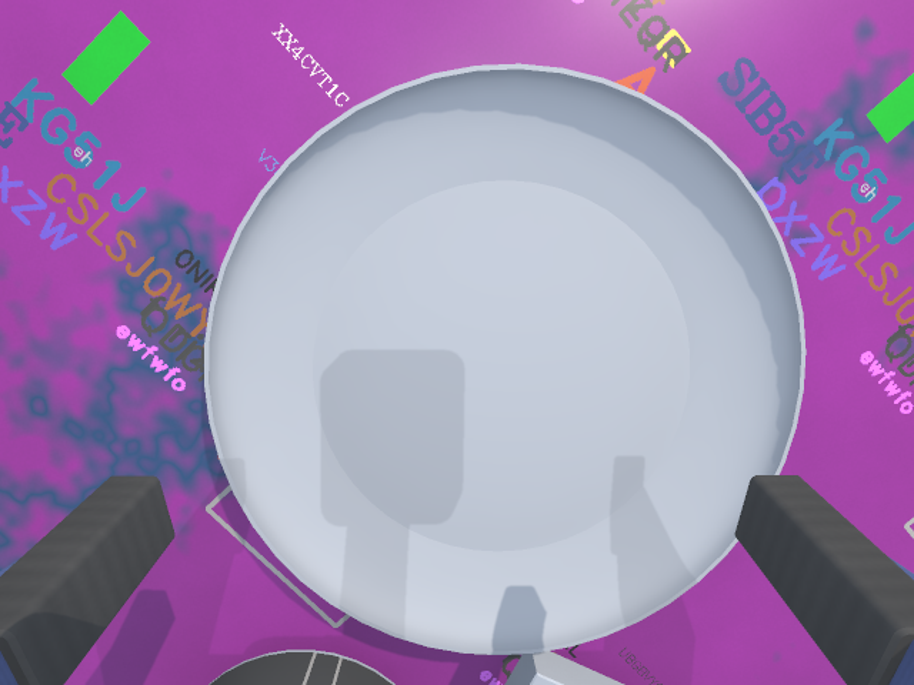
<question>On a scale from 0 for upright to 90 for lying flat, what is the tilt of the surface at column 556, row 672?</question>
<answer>1 degree</answer>
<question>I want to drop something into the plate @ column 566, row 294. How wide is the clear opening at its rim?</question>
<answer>16cm</answer>
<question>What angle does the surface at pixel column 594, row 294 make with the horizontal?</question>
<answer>0 degrees</answer>
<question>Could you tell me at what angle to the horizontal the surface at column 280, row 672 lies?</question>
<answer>90 degrees</answer>
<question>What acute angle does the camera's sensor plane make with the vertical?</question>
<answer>82 degrees</answer>
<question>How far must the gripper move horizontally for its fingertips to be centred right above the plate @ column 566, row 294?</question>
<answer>2cm</answer>
